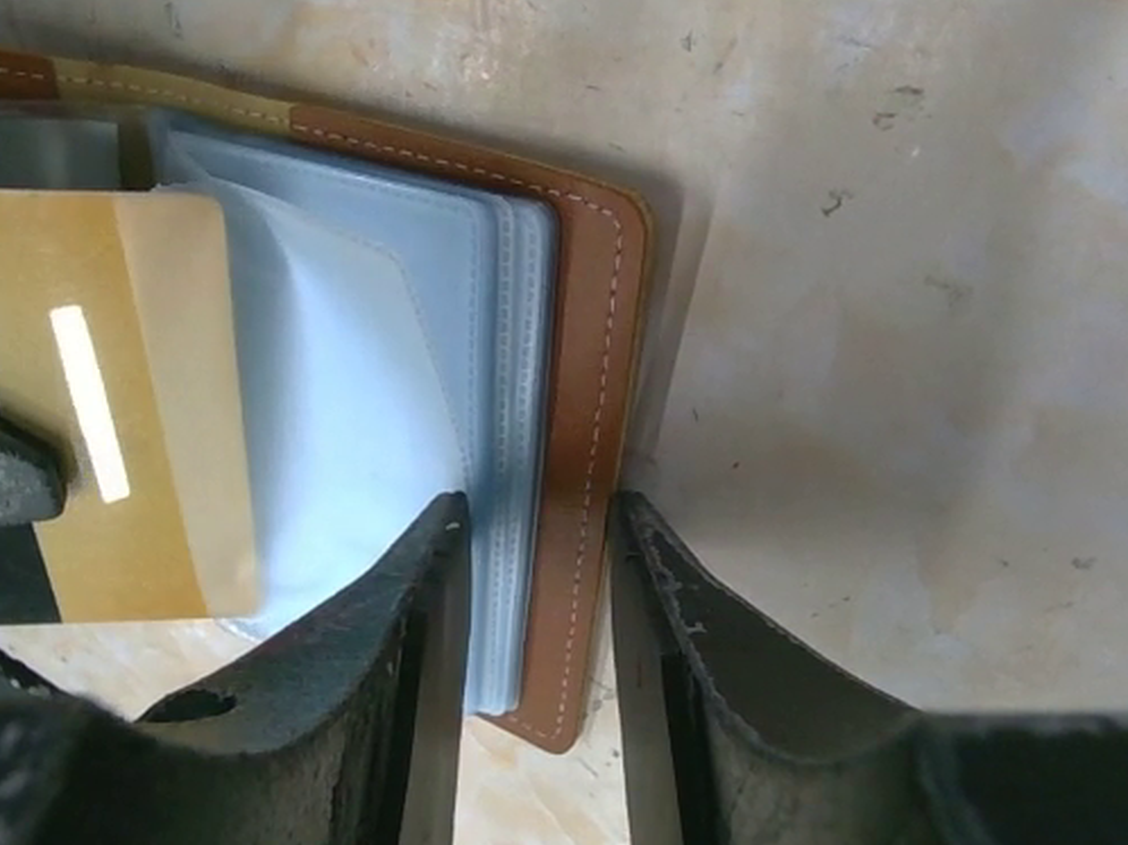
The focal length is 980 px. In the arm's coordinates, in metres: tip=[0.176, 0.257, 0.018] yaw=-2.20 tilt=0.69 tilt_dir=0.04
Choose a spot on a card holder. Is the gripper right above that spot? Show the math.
Card holder: pixel (594, 370)
Going straight down, the gripper lands at: (544, 509)
Error right in the image ≈ 0.007 m
Error up in the image ≈ 0.024 m
Image right, in the arm's axes = (cos(yaw), sin(yaw)) = (cos(-2.20), sin(-2.20)) = (-0.589, -0.808)
Image up, in the arm's axes = (-sin(yaw), cos(yaw)) = (0.808, -0.589)
Move = error right × image right + error up × image up = 0.007 × (-0.589, -0.808) + 0.024 × (0.808, -0.589) = (0.015, -0.020) m
Target = tip + move = (0.176, 0.257) + (0.015, -0.020) = (0.191, 0.237) m
Distance to move = √(0.015² + (-0.020)²) = 0.025 m
Lined up (within 0.02 m)? 0.025 ≥ 0.02, so no
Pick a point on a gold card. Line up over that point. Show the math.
Gold card: pixel (96, 390)
Going straight down, the gripper lands at: (544, 509)
Error right in the image ≈ -0.063 m
Error up in the image ≈ 0.017 m
Image right, in the arm's axes = (cos(yaw), sin(yaw)) = (cos(-2.20), sin(-2.20)) = (-0.589, -0.808)
Image up, in the arm's axes = (-sin(yaw), cos(yaw)) = (0.808, -0.589)
Move = error right × image right + error up × image up = -0.063 × (-0.589, -0.808) + 0.017 × (0.808, -0.589) = (0.051, 0.041) m
Target = tip + move = (0.176, 0.257) + (0.051, 0.041) = (0.227, 0.298) m
Distance to move = √(0.051² + 0.041²) = 0.065 m
Lined up before moving (within 0.02 m)? 0.065 ≥ 0.02, so no
